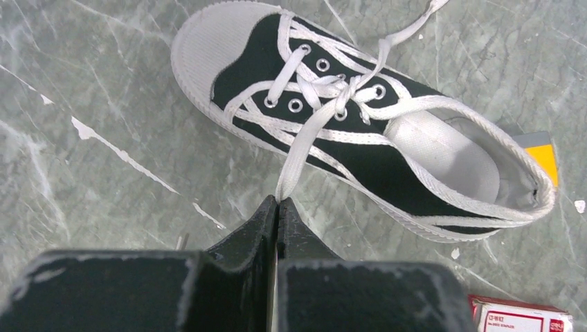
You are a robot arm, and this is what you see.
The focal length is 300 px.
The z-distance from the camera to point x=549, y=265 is 227 mm.
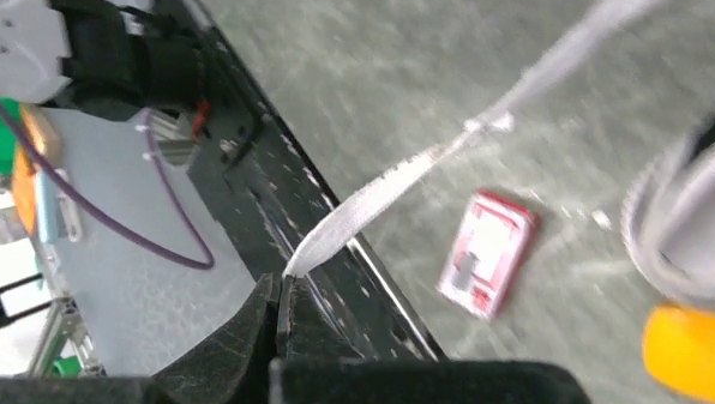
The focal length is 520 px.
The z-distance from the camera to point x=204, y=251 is 501 mm.
